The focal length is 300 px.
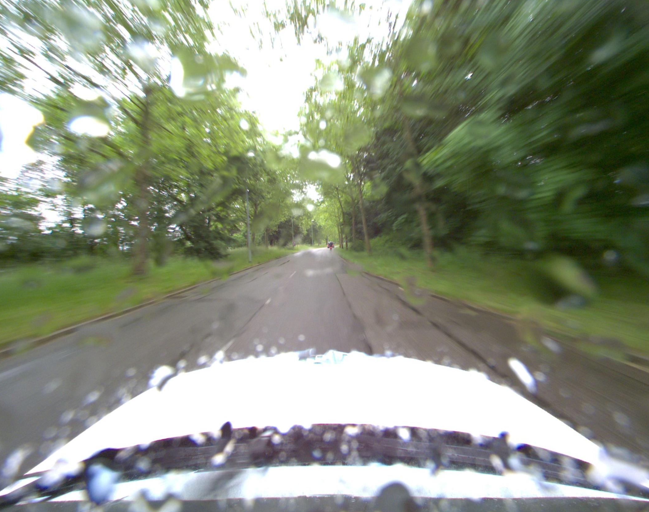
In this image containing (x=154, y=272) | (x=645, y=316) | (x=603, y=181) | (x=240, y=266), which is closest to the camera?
(x=645, y=316)

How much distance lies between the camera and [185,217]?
20962 millimetres

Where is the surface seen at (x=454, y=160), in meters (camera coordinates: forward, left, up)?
(6.58, -2.85, 2.08)

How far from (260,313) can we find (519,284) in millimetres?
6106

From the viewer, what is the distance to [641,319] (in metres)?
4.23

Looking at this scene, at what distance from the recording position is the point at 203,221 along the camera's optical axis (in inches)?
811

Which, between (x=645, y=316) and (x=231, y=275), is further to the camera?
(x=231, y=275)

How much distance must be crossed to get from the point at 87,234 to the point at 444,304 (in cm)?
2691

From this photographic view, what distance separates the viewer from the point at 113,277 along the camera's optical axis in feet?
37.7

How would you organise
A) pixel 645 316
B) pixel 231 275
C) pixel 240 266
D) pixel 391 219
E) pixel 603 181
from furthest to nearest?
pixel 240 266 → pixel 391 219 → pixel 231 275 → pixel 603 181 → pixel 645 316

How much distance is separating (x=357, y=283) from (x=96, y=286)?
9439 mm

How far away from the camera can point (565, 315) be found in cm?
490

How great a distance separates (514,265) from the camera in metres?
9.21

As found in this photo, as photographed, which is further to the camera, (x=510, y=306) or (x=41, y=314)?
(x=41, y=314)

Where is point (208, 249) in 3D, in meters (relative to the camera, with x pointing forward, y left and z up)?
(23.95, 9.38, 0.51)

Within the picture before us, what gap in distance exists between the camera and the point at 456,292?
7336 mm

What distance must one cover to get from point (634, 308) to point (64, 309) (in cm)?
1109

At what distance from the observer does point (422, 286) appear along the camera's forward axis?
29.5ft

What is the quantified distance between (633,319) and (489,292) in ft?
8.76

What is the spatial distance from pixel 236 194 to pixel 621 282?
24096mm

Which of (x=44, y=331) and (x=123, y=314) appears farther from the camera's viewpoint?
(x=123, y=314)

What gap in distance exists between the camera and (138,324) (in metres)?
6.48

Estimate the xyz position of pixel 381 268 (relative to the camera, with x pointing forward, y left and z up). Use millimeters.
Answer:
(13543, -2534, -523)
